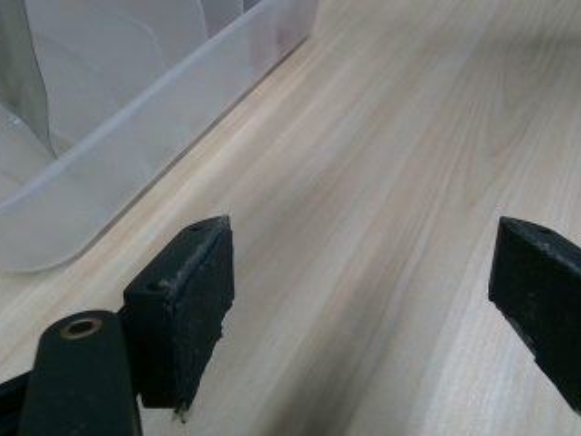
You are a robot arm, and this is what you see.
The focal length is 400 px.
The estimated depth of the spot at pixel <271, 124> from the camera is 8.2 inches.
The spot at pixel <485, 336> has a depth from the camera of 5.8 inches.
The real-world distance between the spot at pixel <175, 135> and the spot at pixel <39, 160> is approximately 2.5 inches.
The z-distance from the camera to the spot at pixel <39, 160> is 7.3 inches.
The spot at pixel <100, 277> has a depth from the camera of 6.4 inches.
